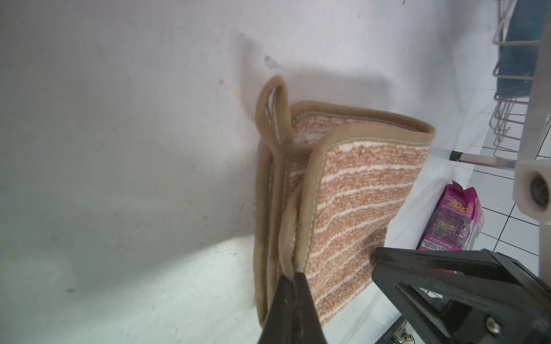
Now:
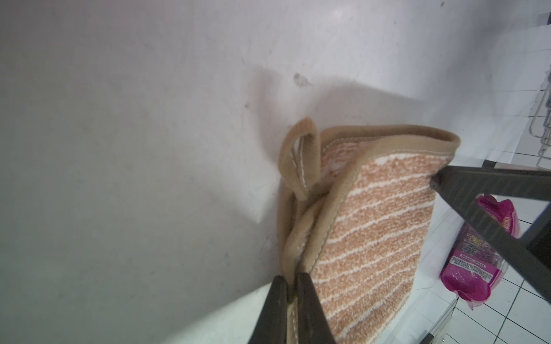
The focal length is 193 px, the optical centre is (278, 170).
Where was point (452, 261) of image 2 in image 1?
[423, 244]
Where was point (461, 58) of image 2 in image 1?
[424, 54]
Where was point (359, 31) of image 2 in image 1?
[325, 21]
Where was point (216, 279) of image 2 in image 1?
[195, 239]
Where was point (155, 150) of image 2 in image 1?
[139, 113]
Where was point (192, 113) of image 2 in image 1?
[173, 83]
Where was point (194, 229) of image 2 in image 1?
[174, 189]
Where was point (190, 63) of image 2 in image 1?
[171, 38]
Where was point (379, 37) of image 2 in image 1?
[345, 28]
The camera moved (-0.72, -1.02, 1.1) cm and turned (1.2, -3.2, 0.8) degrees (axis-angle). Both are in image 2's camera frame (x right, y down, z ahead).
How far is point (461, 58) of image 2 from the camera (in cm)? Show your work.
Match in image 1: (424, 54)
Lens distortion: small, but non-square pixels can throw off triangulation
Estimated depth ~ 14.2 cm
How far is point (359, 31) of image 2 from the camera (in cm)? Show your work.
Match in image 1: (325, 21)
Lens distortion: small, but non-square pixels can throw off triangulation
Estimated depth ~ 8.1 cm
